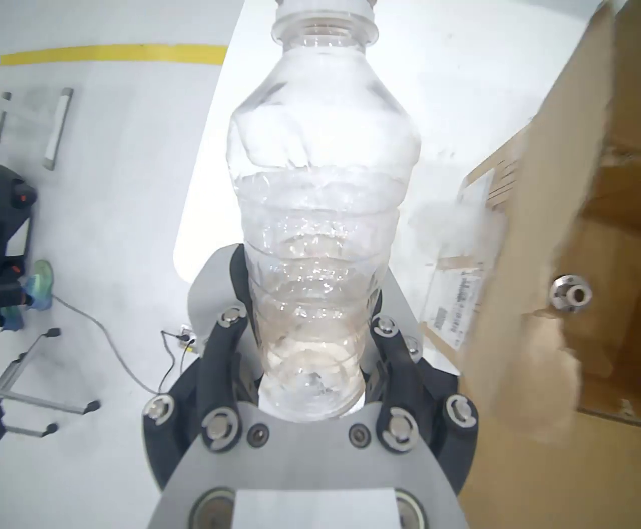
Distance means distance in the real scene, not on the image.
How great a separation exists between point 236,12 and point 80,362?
196.1 cm

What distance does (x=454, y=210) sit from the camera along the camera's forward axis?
354 mm

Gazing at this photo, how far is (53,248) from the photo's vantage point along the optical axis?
4.072 ft

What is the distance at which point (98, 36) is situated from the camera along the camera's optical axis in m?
1.166

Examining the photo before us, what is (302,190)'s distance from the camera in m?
0.074

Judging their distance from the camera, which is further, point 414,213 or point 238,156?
point 414,213

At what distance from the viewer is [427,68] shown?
1.157ft

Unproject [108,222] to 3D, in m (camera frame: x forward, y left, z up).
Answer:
(1.180, 1.053, 0.227)

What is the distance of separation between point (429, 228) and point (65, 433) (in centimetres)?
215.3

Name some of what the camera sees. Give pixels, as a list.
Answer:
- clear plastic bottle (320,200)

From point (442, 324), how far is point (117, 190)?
1521 mm

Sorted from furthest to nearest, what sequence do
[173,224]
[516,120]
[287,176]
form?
1. [173,224]
2. [516,120]
3. [287,176]

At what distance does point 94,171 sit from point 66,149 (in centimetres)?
26.7

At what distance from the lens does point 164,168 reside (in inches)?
44.10

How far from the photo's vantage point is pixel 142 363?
3.808 feet

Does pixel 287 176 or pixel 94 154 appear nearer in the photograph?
pixel 287 176

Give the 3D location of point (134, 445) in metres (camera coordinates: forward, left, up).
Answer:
(1.177, 0.942, -0.947)

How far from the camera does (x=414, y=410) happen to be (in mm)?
63
